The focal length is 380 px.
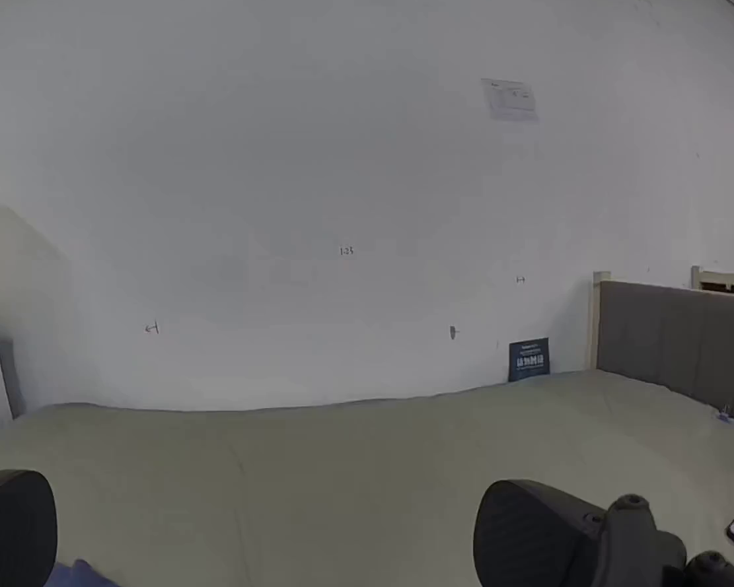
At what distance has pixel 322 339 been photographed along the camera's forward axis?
1.167 meters

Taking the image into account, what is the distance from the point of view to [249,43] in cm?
104.3

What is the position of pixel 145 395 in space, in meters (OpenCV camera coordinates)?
(-0.728, 0.347, 1.066)

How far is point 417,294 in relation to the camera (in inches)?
48.01

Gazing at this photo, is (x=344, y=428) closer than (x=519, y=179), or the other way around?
(x=344, y=428)

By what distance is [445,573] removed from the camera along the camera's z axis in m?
0.430

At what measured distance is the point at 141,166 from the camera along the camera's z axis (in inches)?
39.74

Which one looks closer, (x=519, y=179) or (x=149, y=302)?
(x=149, y=302)

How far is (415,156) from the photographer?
118.8 centimetres

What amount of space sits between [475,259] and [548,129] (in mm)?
615

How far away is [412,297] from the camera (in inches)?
47.87

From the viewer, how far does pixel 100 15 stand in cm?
90.4

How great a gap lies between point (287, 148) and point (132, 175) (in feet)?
1.697

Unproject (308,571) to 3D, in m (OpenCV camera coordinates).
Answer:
(-0.059, 0.391, 0.431)

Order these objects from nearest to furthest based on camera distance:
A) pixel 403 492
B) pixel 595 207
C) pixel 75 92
1. pixel 403 492
2. pixel 75 92
3. pixel 595 207

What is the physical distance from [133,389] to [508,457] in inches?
44.85

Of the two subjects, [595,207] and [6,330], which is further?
[595,207]

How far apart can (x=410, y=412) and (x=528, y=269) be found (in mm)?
664

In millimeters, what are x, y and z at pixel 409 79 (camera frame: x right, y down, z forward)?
(180, -724, 1166)

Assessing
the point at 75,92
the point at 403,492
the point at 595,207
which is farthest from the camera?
the point at 595,207

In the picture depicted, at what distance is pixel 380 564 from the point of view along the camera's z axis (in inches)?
17.80

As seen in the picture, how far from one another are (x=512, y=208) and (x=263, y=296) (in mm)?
903

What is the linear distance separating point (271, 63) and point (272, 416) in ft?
3.696
